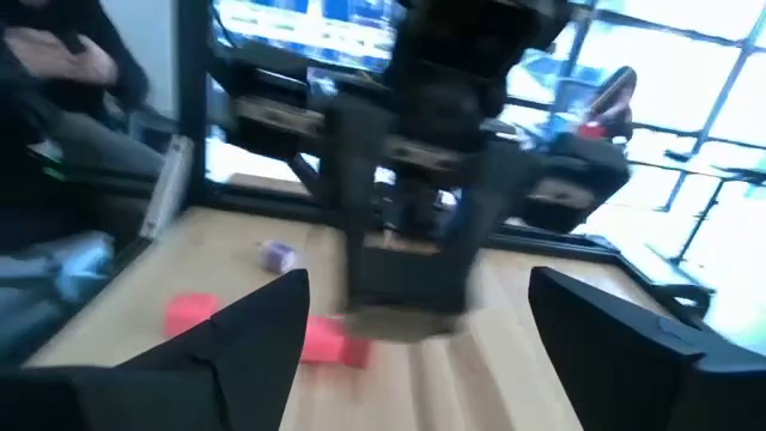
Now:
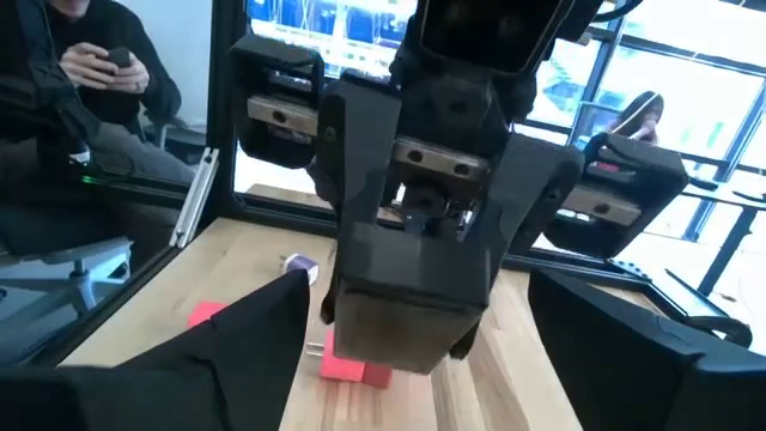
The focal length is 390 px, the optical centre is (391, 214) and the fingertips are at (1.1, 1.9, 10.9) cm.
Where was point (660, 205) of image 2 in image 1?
[608, 193]
